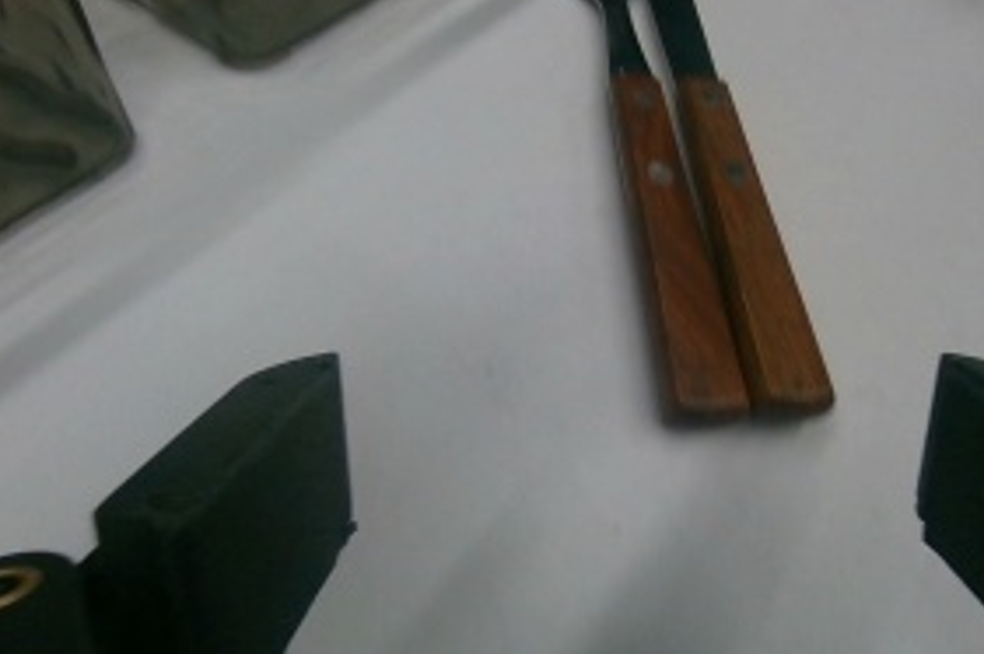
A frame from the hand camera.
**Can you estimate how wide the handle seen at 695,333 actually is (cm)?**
roughly 1.4 centimeters

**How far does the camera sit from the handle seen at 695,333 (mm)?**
roughly 149 millimeters

